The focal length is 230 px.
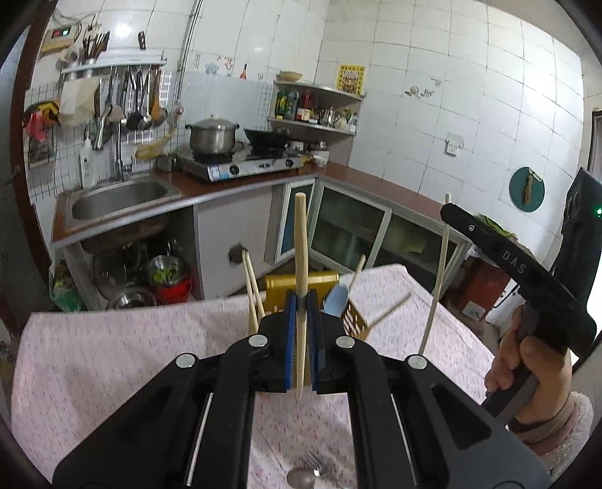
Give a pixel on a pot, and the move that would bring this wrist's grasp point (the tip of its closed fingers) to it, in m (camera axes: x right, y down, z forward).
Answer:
(214,137), offset (-0.421, -0.535, 0.871)

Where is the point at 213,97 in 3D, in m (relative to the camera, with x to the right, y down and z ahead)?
(-0.567, -0.919, 1.226)

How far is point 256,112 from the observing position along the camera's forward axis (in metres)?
1.574

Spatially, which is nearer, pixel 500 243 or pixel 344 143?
pixel 500 243

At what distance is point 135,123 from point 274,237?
109.2 centimetres

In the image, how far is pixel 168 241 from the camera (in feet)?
3.853

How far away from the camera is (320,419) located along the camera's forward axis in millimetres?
269

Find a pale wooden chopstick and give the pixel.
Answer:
(300, 233)

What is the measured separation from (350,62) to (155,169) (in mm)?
1804

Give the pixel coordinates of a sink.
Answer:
[116, 199]

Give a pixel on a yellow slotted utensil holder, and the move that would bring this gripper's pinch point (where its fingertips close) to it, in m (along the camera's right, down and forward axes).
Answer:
(278, 286), offset (-0.029, 0.025, 0.164)

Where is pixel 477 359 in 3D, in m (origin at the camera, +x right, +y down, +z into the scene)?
(0.413, 0.281, 0.370)

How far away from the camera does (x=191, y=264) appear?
42.57 inches

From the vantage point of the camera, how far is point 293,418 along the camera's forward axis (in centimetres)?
26.6

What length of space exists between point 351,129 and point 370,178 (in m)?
0.457

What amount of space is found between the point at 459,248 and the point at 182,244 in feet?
4.930

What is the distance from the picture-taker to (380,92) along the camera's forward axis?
156.9 cm

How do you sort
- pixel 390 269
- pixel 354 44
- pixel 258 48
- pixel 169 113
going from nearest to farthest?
1. pixel 390 269
2. pixel 169 113
3. pixel 258 48
4. pixel 354 44

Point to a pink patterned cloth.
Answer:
(113, 357)

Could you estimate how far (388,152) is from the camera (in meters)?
1.727

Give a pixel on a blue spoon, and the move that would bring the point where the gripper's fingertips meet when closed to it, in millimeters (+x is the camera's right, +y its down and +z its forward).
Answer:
(336, 304), offset (53, 59, 198)

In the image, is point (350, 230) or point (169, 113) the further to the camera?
point (350, 230)

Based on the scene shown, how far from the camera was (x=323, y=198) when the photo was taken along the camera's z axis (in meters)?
1.592
